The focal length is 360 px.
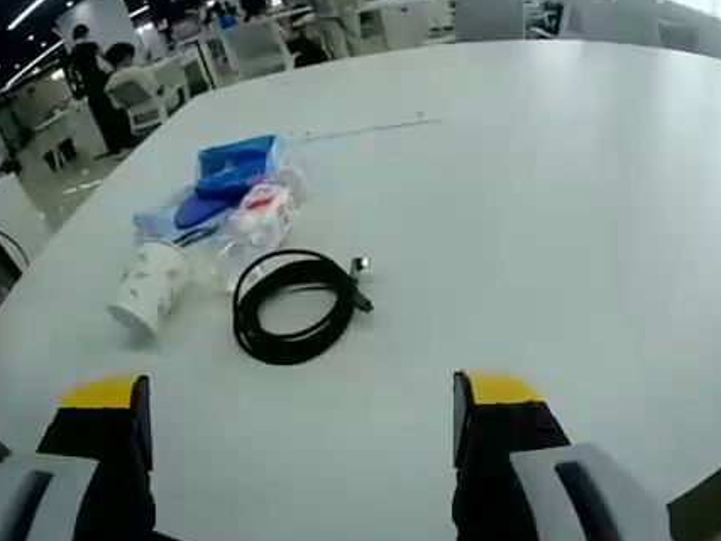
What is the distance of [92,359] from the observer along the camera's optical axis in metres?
0.288

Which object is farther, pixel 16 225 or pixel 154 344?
pixel 16 225

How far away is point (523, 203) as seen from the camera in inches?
14.00

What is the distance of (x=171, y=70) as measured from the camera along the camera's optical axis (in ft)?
9.035

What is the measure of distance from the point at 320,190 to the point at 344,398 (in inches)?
11.01

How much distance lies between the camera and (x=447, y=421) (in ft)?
0.714

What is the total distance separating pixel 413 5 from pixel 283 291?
119.98 inches

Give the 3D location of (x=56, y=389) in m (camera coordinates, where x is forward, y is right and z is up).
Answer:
(0.258, -0.306, -0.140)

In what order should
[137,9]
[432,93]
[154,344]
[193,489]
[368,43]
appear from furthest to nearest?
[137,9]
[368,43]
[432,93]
[154,344]
[193,489]

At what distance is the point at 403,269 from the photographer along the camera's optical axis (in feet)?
1.056

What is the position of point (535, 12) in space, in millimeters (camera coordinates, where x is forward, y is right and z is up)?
(1737, 1289, 1648)

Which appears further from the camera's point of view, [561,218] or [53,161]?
[53,161]

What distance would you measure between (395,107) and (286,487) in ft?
1.981

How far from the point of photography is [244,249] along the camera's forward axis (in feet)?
1.164

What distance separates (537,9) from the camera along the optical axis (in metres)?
1.736

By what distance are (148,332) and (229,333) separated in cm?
8.4

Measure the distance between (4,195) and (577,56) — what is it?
2.594m

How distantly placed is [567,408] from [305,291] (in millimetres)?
240

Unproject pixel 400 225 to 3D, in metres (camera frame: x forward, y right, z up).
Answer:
(0.365, 0.041, 0.045)

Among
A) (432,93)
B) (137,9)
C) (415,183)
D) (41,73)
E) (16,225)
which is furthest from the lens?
(137,9)

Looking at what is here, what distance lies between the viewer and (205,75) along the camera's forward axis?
3.047 m

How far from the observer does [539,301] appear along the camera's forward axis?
269mm

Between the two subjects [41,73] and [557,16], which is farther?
[41,73]
